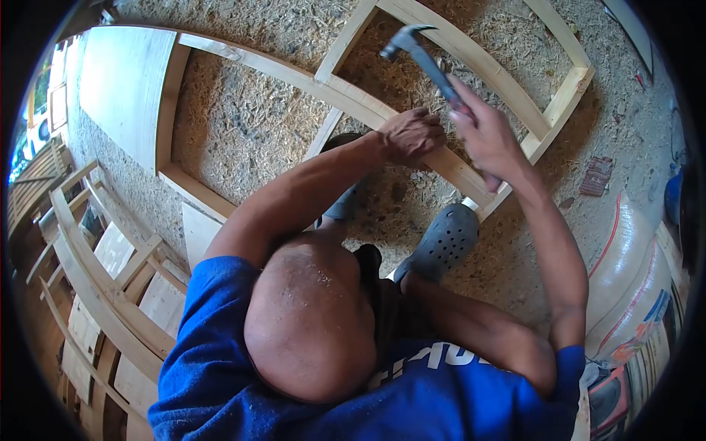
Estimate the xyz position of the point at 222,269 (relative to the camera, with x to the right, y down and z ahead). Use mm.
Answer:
(-116, 47, 173)

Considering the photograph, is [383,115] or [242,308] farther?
[383,115]

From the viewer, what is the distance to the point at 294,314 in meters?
0.14

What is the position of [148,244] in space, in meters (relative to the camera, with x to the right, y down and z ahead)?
(-1.057, 0.143, 0.800)

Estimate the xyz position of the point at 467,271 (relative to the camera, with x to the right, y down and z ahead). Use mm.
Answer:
(386, 185, 677)

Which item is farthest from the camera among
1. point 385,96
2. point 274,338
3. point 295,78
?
point 385,96

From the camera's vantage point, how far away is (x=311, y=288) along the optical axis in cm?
15.6

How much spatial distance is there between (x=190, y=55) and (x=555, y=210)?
88.0cm

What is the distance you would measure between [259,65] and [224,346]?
0.47m

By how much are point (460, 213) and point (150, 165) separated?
92.6 cm

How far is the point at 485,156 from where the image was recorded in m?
0.24

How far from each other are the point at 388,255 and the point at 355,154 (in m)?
0.41

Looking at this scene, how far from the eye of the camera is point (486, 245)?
1.993ft

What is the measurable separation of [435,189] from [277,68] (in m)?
0.46

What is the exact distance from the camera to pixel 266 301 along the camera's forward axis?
145 mm

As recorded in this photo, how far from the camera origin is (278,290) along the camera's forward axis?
14.9 cm

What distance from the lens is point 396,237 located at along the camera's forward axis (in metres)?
0.63

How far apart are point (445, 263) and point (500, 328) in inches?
10.29

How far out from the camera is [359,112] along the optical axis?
39.1 cm

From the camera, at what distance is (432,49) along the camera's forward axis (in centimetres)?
34.2

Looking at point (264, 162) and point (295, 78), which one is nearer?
point (295, 78)

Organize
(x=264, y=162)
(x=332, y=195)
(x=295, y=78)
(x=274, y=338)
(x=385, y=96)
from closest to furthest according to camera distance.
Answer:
1. (x=274, y=338)
2. (x=332, y=195)
3. (x=295, y=78)
4. (x=385, y=96)
5. (x=264, y=162)
